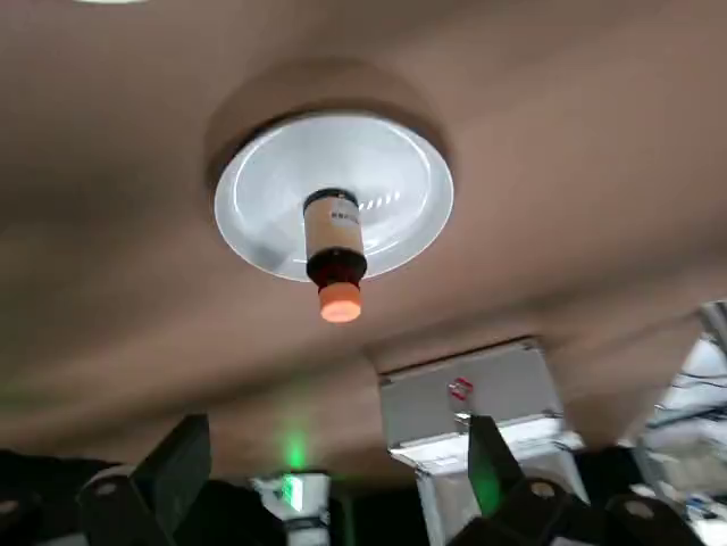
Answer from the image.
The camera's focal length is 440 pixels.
Pick the farther one: the point at (498, 71) or the point at (446, 332).
A. the point at (498, 71)
B. the point at (446, 332)
Answer:
B
Quick sanity check: the point at (621, 250) more than 26 inches out from the camera?
A. No
B. Yes
Answer:
A
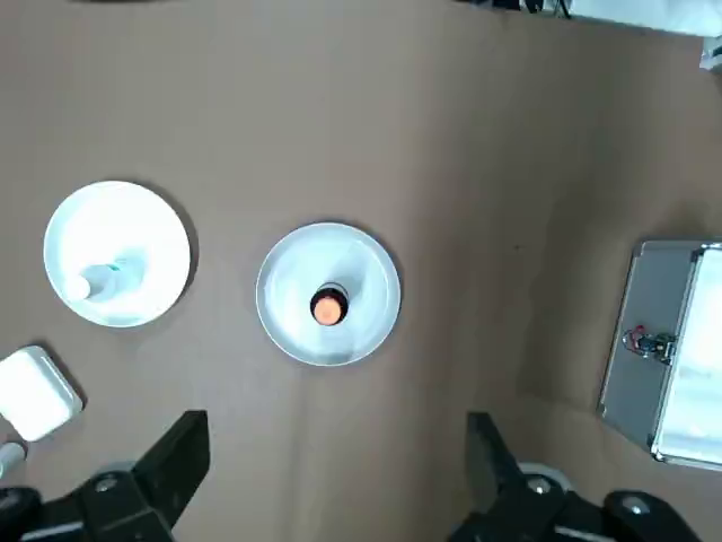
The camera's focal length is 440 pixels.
Pick the farther one: the point at (16, 280) or the point at (558, 489).
A. the point at (16, 280)
B. the point at (558, 489)
Answer:
A
Quick sanity check: the point at (138, 440) more than 12 inches out from the camera?
A. Yes
B. No
Answer:
A
